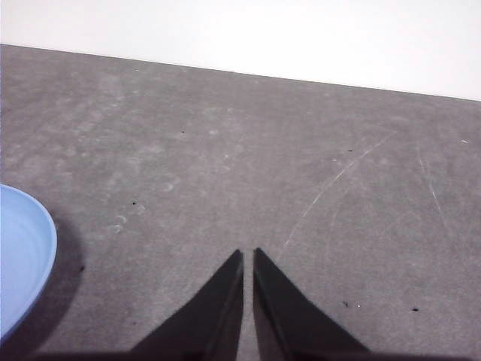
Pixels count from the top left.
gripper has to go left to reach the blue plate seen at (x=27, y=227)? yes
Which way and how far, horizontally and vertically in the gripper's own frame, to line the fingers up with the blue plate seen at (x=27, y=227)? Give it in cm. 17 centimeters left and 6 centimeters down
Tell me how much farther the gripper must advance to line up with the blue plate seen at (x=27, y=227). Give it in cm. about 13 centimeters
